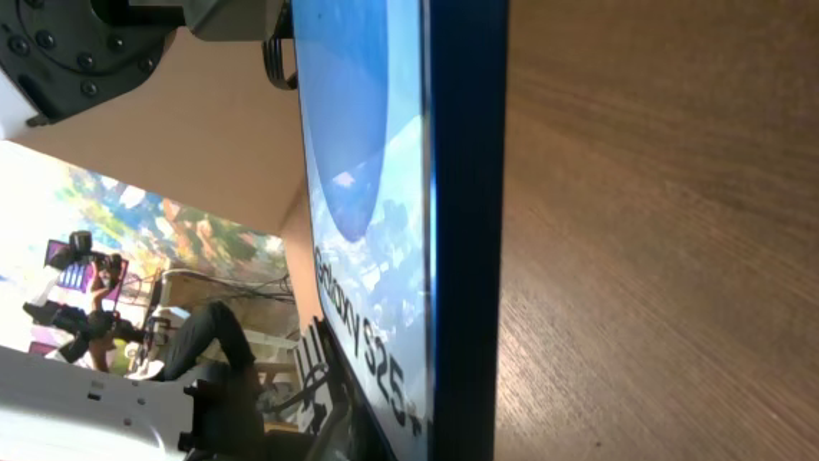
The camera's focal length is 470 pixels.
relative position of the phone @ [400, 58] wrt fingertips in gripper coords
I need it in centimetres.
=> 0.2 to the right / 7.0 up / 2.4 back
